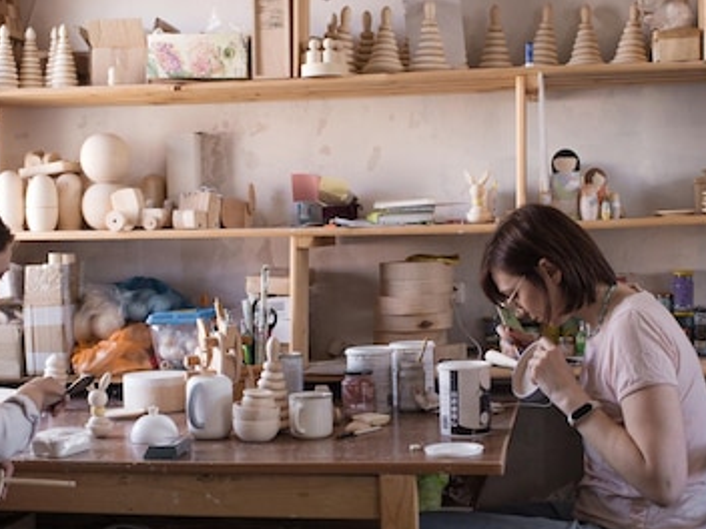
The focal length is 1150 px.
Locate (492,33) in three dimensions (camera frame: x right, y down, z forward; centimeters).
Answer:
(43, -72, 357)

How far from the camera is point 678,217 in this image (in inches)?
132

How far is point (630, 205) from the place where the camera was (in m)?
3.68

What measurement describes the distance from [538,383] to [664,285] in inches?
54.1

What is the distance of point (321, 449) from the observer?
2.43 metres

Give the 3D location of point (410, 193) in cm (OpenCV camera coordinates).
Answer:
(19, -23, 381)

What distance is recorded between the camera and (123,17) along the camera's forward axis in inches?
157

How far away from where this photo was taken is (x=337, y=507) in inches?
91.6

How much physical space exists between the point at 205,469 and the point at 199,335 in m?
0.81

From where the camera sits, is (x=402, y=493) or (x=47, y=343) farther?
(x=47, y=343)

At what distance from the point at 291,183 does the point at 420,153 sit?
0.43m

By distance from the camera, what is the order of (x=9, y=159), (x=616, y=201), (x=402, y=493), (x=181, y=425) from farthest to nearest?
(x=9, y=159) → (x=616, y=201) → (x=181, y=425) → (x=402, y=493)

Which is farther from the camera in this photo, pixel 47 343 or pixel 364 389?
pixel 47 343

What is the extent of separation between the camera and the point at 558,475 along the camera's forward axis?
371 centimetres

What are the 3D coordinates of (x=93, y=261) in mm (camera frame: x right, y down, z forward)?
(-901, -9, 4027)

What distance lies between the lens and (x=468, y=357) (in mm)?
3640

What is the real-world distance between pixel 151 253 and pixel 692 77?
1.87 metres

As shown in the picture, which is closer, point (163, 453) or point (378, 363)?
point (163, 453)

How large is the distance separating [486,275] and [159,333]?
48.8 inches

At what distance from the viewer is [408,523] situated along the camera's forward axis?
2293mm

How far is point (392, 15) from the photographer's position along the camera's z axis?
377cm

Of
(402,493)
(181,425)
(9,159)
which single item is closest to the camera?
(402,493)

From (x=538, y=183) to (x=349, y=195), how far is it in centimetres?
61
